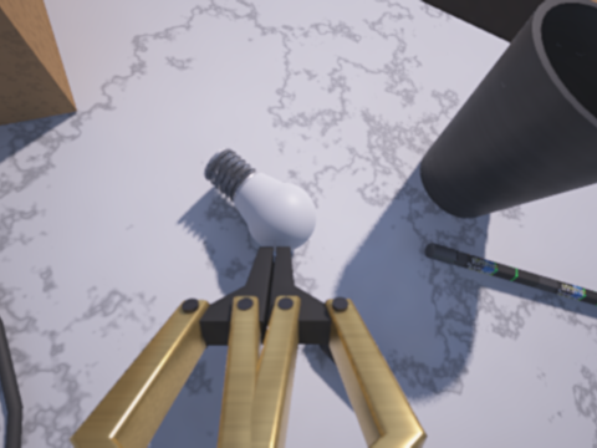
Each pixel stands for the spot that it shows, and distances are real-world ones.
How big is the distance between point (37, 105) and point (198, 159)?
64 millimetres

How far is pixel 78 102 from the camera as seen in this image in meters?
0.133

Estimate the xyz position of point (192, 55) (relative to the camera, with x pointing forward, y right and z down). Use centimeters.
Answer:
(15.4, -5.5, -8.8)

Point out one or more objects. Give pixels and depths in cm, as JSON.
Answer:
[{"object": "cup", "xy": [546, 127], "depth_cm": 8.8}, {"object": "pencil", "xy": [532, 280], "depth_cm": 14.0}, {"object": "bulb", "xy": [263, 200], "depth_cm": 10.7}]

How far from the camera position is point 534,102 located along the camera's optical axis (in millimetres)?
88

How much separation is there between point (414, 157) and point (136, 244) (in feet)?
0.471

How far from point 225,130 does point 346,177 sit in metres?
0.064

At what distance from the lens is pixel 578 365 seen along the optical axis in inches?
5.42

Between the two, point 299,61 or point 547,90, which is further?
point 299,61

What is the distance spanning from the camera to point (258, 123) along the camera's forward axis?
148 millimetres

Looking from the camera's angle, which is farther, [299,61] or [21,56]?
[299,61]

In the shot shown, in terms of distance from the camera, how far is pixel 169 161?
13.2 cm

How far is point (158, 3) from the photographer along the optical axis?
0.161 metres

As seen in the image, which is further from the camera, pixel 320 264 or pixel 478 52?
pixel 478 52

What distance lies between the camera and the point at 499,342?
0.134 m

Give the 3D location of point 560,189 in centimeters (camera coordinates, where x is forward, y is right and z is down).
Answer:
(10.6, 9.8, -1.3)

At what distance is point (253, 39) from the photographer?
0.166 metres

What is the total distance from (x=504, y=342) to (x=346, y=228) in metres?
0.091
